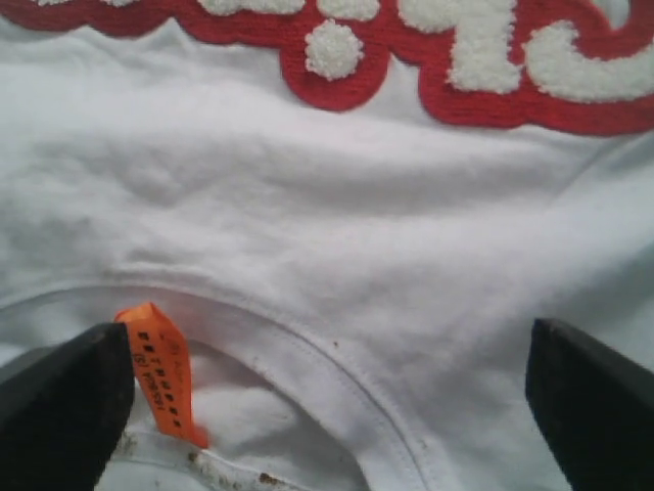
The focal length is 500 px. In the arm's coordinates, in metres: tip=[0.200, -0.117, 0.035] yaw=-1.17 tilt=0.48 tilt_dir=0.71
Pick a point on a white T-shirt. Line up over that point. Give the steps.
White T-shirt: at (355, 265)
Where the gripper would land: (349, 336)
Gap right in the picture ≈ 0.002 m
Gap up in the picture ≈ 0.022 m
Picture right, in the arm's axes = (cos(yaw), sin(yaw)) = (cos(-1.17), sin(-1.17)) = (0.390, -0.921)
Picture up, in the arm's axes = (-sin(yaw), cos(yaw)) = (0.921, 0.390)
Move = gap right × picture right + gap up × picture up = 0.002 × (0.390, -0.921) + 0.022 × (0.921, 0.390) = (0.021, 0.007) m
Target = tip + move = (0.200, -0.117) + (0.021, 0.007) = (0.221, -0.110) m
Distance to move = √(0.021² + 0.007²) = 0.022 m
Lined up before the move (within 0.02 m)? 0.022 ≥ 0.02, so no
